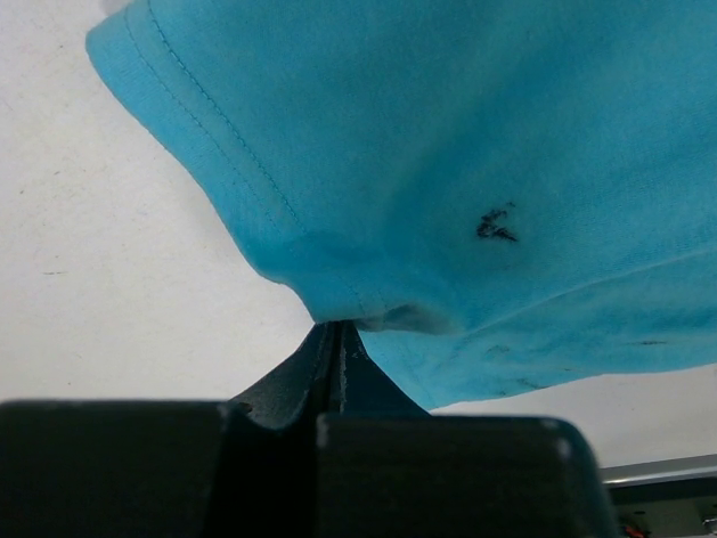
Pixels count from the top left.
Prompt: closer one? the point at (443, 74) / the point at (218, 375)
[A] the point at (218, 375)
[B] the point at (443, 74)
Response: B

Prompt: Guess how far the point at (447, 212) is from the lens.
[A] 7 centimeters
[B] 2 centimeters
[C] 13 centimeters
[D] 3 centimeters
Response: C

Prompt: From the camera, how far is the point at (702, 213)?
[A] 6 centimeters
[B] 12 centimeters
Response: B

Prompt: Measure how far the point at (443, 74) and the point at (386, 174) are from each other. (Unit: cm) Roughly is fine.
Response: 3 centimeters

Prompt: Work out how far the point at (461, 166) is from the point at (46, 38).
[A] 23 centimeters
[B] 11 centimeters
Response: B

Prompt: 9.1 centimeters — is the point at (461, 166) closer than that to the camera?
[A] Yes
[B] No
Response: B

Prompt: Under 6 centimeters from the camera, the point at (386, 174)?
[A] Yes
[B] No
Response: B

